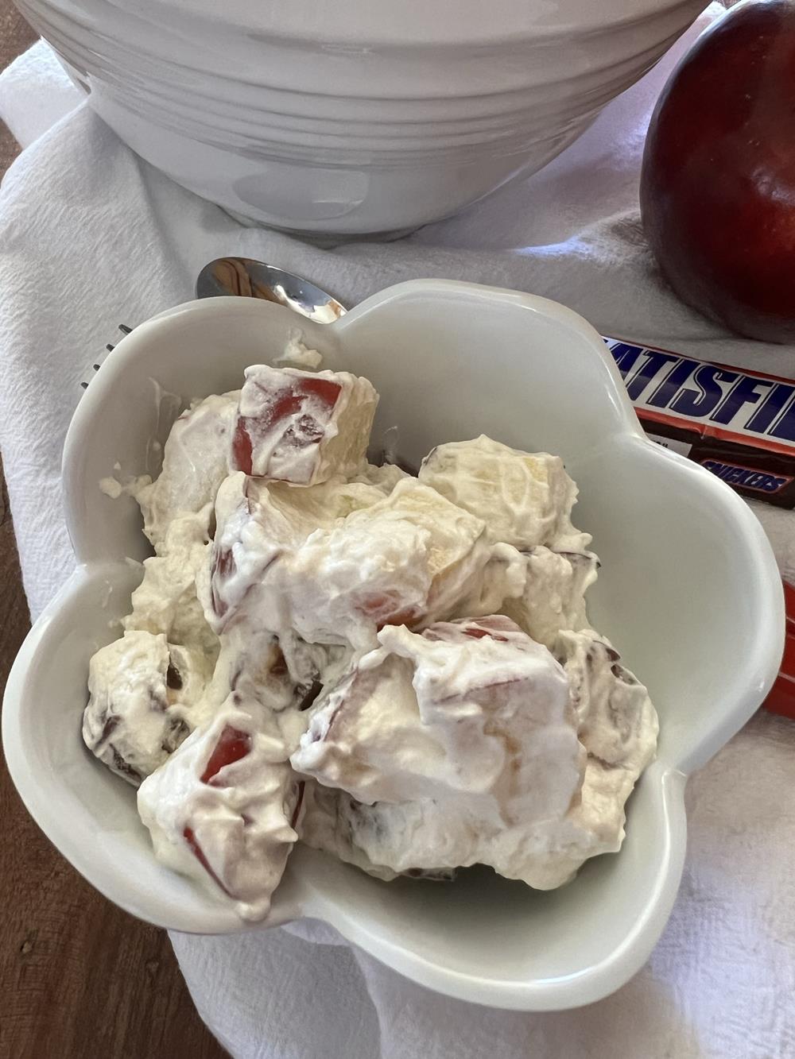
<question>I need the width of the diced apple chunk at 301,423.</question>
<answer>27 millimeters</answer>
